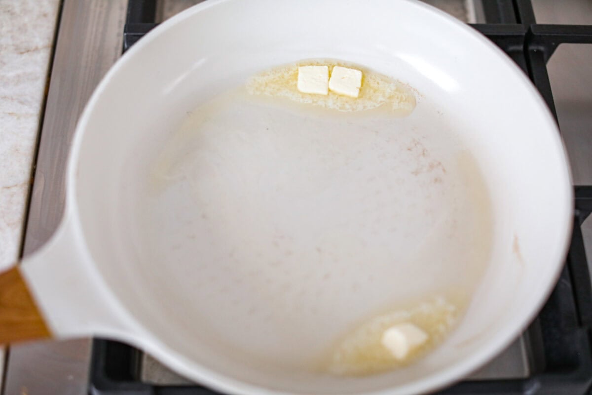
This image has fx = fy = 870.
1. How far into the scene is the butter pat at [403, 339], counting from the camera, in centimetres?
About 43.9 cm
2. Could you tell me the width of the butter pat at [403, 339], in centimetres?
About 2.3 cm
